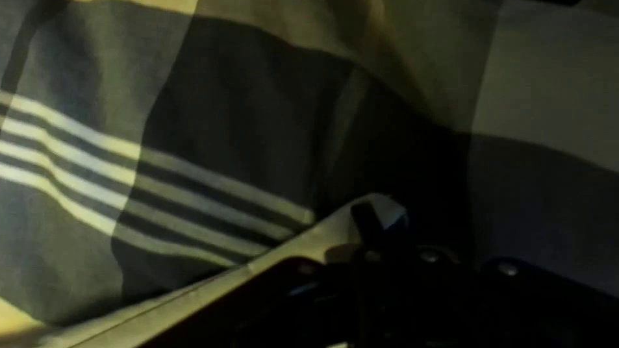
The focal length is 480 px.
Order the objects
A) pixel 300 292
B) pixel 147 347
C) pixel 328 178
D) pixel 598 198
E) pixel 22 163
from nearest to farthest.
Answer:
1. pixel 147 347
2. pixel 300 292
3. pixel 598 198
4. pixel 328 178
5. pixel 22 163

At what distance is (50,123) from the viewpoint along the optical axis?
207 mm

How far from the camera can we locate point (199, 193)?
19.3 cm

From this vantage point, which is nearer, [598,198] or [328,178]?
[598,198]

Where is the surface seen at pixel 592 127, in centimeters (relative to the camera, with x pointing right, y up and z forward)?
(9.2, 1.5, 16.1)

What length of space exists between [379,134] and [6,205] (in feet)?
0.572

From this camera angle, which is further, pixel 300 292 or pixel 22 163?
pixel 22 163

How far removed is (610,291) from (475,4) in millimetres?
109

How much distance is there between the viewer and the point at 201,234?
0.192 metres

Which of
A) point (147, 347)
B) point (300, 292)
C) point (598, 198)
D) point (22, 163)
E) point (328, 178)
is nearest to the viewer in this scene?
point (147, 347)

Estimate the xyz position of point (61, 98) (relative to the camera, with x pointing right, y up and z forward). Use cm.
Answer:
(-10.9, 3.3, 20.6)

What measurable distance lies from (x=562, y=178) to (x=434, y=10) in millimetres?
76

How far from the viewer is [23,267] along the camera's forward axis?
21.8 cm

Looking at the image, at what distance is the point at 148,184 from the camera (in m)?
0.197

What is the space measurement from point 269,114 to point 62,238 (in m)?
0.112

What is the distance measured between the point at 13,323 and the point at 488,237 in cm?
21.8

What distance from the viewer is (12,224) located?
217mm

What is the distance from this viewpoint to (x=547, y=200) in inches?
6.36

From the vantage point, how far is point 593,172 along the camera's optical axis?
161mm

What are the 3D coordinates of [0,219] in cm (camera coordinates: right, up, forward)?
(-14.6, -2.1, 21.8)

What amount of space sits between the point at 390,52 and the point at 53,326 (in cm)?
19.6

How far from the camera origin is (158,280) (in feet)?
0.653

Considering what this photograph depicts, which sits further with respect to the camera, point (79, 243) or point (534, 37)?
point (79, 243)
